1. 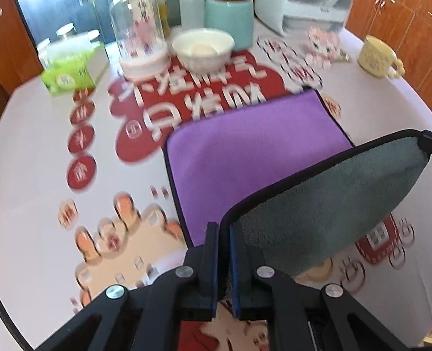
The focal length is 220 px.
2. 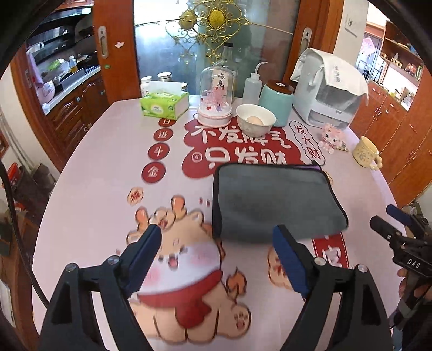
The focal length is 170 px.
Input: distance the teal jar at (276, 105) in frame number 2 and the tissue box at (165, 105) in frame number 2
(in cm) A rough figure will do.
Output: approx. 33 cm
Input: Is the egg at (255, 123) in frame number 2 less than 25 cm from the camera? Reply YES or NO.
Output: NO
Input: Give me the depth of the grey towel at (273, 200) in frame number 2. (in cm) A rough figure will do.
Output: approx. 32 cm
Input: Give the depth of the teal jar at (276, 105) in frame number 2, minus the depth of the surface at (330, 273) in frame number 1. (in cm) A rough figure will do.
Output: 20 cm
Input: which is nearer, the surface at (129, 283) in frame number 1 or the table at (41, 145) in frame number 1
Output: the surface at (129, 283) in frame number 1
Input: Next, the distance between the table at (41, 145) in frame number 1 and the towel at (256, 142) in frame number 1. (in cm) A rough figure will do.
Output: approx. 39 cm
